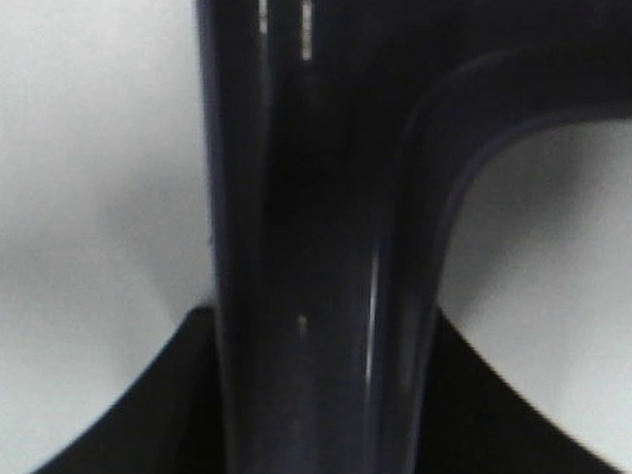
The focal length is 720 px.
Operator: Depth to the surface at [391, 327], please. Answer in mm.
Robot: 125 millimetres.
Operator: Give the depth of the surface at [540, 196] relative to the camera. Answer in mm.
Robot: 112 millimetres.
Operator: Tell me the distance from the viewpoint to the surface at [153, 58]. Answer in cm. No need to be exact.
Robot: 10 centimetres.
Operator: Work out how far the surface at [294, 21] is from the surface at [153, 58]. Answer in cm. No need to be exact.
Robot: 2 centimetres.
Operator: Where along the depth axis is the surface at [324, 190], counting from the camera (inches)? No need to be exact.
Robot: 4 inches.
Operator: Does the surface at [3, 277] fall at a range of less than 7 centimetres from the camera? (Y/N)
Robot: N.
